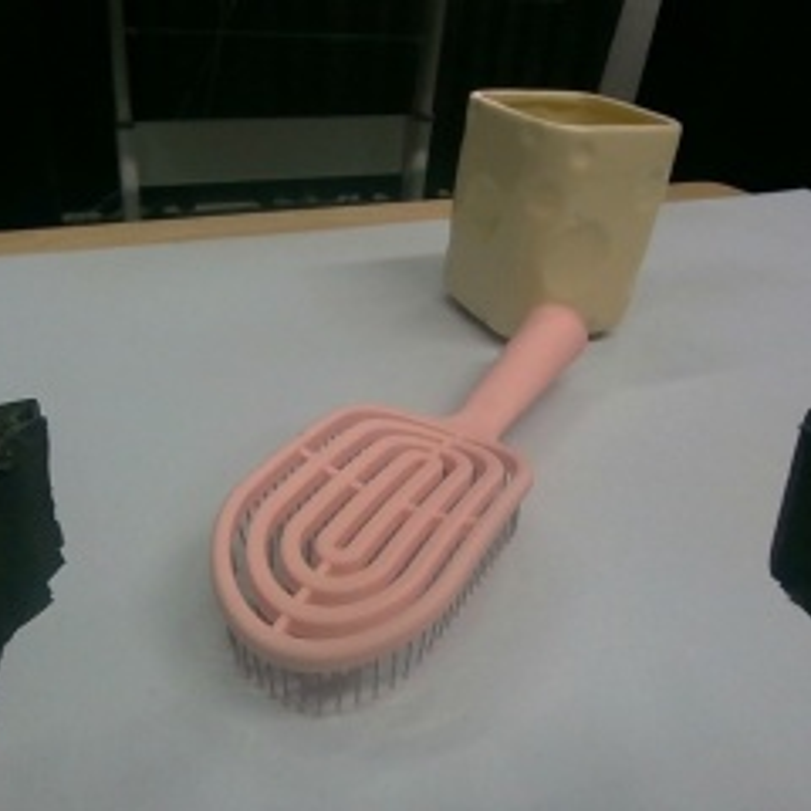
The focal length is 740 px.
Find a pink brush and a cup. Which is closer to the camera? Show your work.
Pink brush: at (366, 522), depth ≈ 22.0 cm
Cup: at (566, 157), depth ≈ 32.3 cm
Comparison: 22.0 < 32.3
Closer: pink brush
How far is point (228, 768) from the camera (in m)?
0.181
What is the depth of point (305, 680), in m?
0.202
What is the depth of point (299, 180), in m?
1.904
